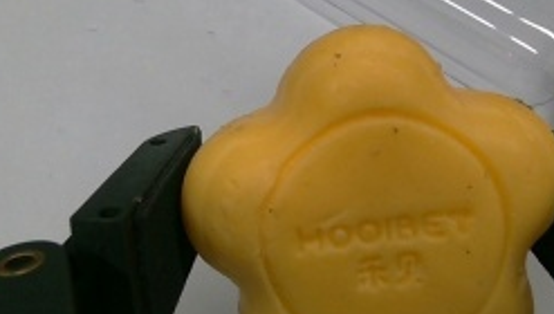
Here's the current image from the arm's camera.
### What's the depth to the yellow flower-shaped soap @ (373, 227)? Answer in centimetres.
6.8 cm.

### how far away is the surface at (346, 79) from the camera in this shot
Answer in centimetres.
6.5 cm.

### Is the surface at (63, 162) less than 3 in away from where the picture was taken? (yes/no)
No.

